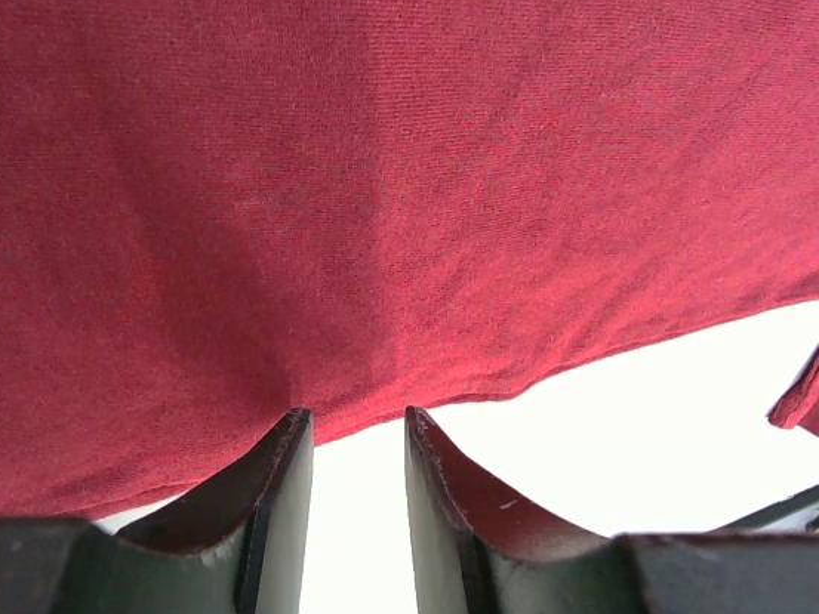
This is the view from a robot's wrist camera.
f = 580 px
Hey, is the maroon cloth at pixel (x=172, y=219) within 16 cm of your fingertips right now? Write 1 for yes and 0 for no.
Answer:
1
